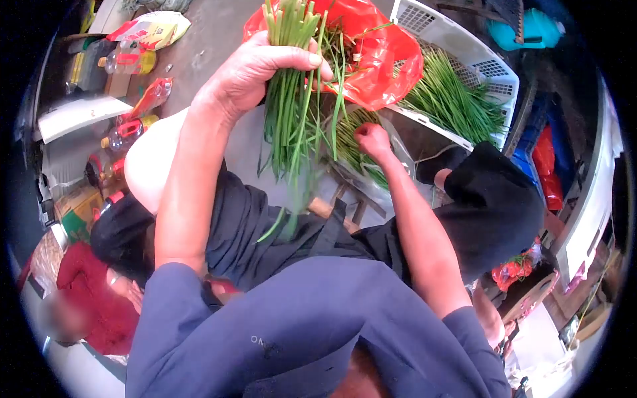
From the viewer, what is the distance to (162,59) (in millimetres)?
468

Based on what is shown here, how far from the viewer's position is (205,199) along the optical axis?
22.4 centimetres

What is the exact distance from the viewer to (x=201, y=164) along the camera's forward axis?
0.643 ft

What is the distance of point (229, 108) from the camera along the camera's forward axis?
7.32 inches

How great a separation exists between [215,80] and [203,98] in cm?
2.2

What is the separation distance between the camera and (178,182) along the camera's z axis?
18.7 cm

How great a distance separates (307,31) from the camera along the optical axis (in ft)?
0.489

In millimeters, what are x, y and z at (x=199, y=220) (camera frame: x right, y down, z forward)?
(-148, 26, 222)

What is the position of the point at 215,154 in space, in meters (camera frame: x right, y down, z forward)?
(-0.118, -0.052, 0.210)

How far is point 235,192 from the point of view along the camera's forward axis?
313 millimetres

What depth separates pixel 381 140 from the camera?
0.415 metres

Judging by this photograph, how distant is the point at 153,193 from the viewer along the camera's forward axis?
0.764 ft

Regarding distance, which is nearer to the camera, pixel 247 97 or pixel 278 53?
pixel 278 53

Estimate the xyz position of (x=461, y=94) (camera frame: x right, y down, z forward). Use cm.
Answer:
(43.8, -32.5, 45.0)

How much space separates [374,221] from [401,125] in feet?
1.062

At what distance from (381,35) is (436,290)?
1.463 feet

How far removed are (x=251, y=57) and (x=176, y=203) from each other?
172 millimetres

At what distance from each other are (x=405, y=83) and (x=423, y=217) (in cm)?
26.8

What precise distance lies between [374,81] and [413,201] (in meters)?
0.233
